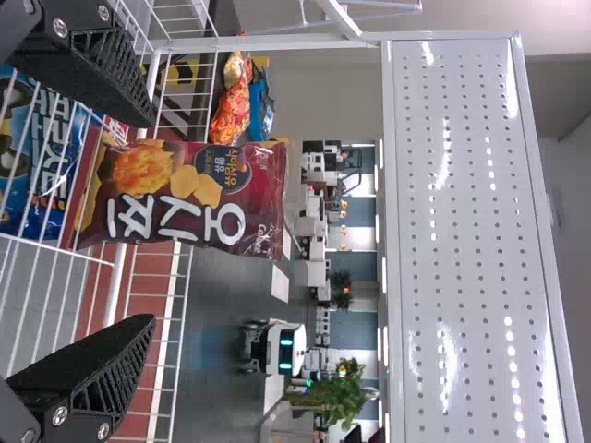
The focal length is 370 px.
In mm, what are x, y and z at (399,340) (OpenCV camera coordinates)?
(112, 136, 406)

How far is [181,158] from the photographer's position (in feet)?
1.381

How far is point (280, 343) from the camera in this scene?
4070mm

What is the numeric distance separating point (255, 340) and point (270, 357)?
28.9 cm

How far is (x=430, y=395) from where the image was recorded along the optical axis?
1.274 ft

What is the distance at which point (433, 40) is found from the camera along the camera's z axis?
0.506m

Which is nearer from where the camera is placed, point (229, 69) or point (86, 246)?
point (86, 246)

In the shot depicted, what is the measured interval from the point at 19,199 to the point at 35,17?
402mm

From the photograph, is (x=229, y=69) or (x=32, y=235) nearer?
(x=32, y=235)

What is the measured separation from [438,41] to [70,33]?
1.698 feet

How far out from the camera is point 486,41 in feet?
1.638

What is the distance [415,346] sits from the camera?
40.3cm

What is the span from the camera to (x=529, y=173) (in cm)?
44.5

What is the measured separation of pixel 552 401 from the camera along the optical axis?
378 millimetres

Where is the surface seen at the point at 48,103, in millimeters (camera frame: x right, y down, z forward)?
(-294, -136, 422)

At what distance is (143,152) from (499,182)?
0.425 m

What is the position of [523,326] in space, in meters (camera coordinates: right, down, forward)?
(0.248, 0.119, 0.400)

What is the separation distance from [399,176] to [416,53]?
0.612 feet

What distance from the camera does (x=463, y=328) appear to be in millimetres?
404

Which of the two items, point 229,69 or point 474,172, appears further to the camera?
point 229,69

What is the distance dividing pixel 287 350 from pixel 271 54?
124.80 inches
